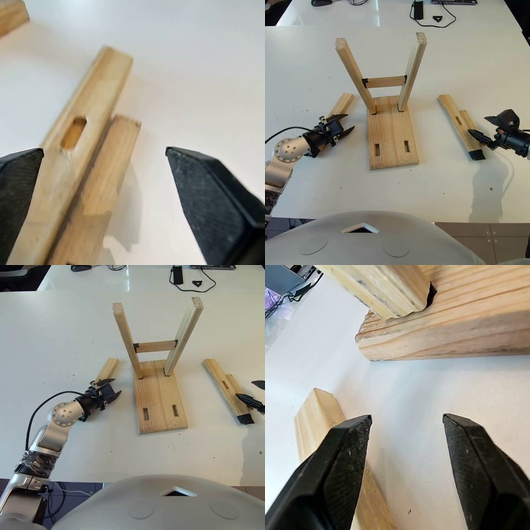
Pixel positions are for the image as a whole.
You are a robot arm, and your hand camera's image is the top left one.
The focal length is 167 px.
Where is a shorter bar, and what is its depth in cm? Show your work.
Position in the image: (108, 165)
Opposite edges: (79, 187), (115, 202)
Apparent size = √((115 - 79)² + (202 - 187)²) = 39 px
Real size ≈ 2.3 cm
Distance = focal length × real size / apparent size = 167 × 2.3 / 39 = 9.8 cm
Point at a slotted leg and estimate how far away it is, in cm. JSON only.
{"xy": [96, 89], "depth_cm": 13.3}
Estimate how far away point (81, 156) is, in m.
0.107
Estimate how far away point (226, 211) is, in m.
0.055
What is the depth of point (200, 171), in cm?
6.8
